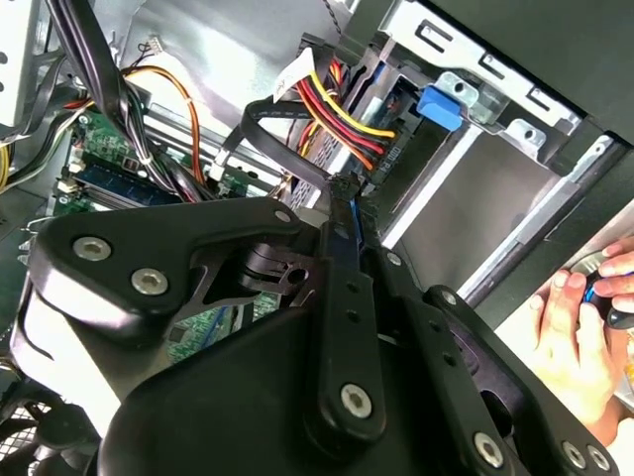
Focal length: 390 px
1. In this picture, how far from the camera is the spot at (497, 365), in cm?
about 9.8 cm
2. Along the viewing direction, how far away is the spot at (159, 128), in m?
about 0.297 m
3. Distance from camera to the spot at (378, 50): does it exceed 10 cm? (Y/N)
Y
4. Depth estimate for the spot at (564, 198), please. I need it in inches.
about 6.2 in
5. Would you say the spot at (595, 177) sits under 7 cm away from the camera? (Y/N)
N
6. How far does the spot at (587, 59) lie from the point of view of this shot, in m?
about 0.125 m
